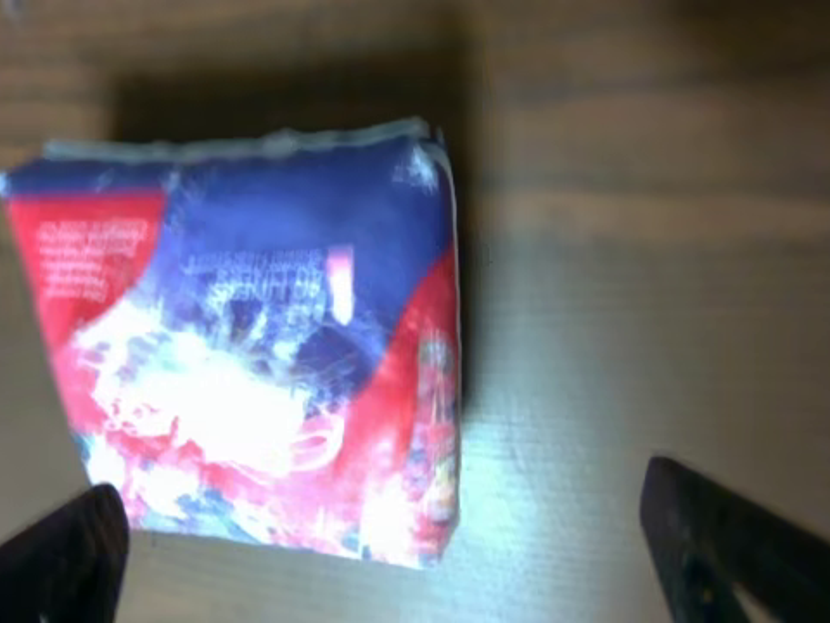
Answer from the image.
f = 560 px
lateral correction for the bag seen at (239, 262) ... left
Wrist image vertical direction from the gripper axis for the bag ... up
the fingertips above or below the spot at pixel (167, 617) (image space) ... above
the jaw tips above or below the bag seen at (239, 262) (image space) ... below
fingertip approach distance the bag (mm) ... 69
